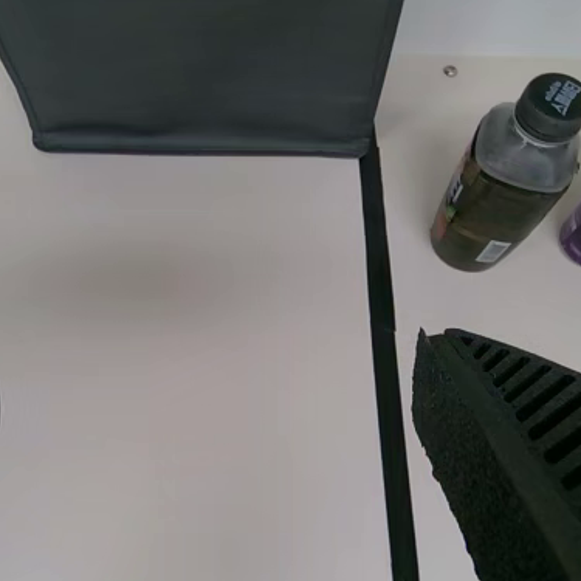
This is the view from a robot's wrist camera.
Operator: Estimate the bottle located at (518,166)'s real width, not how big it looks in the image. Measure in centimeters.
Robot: The bottle located at (518,166) has a width of 6.6 centimeters.
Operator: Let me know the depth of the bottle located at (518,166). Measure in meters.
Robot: The distance from the camera to the bottle located at (518,166) is 0.382 meters.
